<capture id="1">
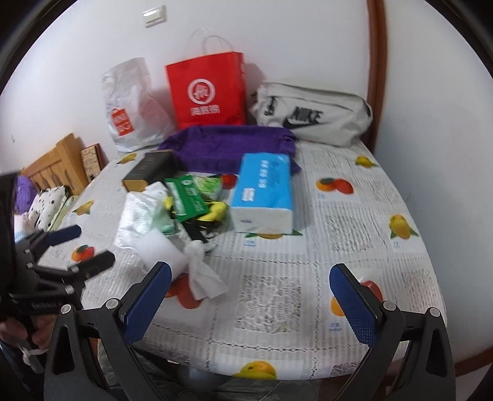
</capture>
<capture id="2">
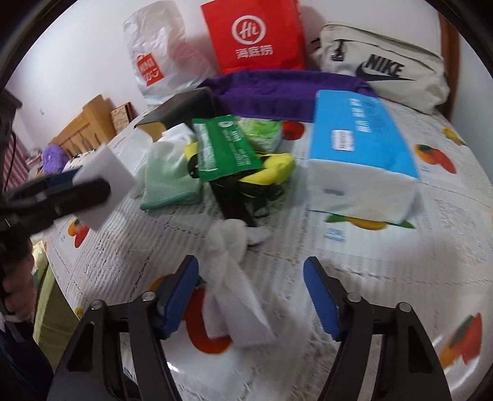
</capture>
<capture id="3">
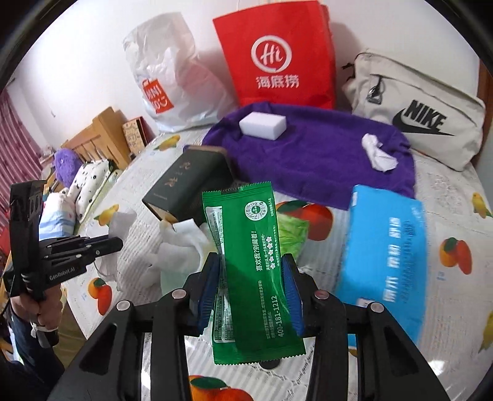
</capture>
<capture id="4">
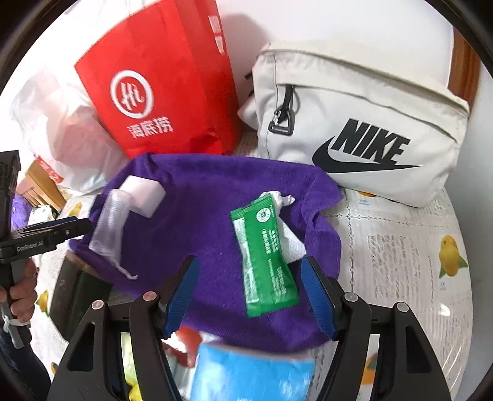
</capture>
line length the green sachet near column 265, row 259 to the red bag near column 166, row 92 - 238 millimetres.
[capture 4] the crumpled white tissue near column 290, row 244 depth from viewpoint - 189 millimetres.
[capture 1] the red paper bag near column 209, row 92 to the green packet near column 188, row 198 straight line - 382 millimetres.
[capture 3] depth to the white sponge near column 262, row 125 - 329 millimetres.
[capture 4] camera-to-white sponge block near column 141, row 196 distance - 244 millimetres.
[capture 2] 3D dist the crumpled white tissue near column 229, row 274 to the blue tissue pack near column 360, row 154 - 120 millimetres.
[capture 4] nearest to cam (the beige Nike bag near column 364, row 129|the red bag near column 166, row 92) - The beige Nike bag.
